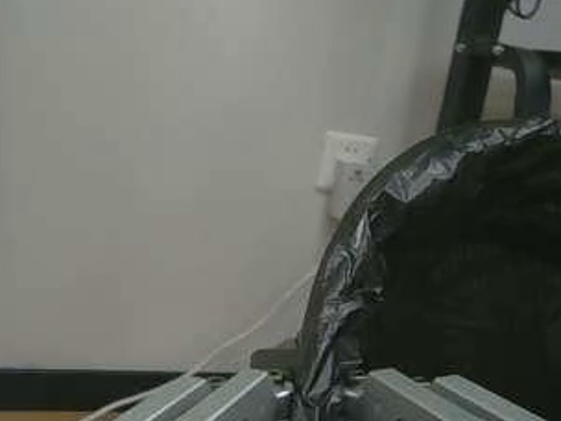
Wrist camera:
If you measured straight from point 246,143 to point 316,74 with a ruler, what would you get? 0.138 meters
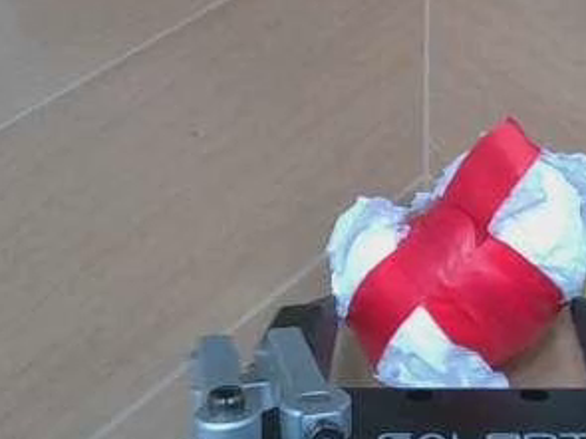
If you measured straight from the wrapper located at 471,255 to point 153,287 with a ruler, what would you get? 0.119 meters
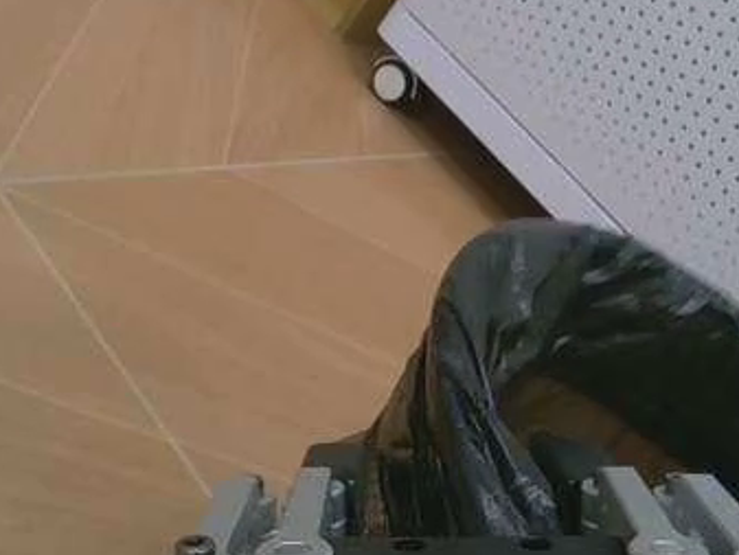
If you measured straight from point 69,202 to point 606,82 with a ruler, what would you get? 0.512 meters
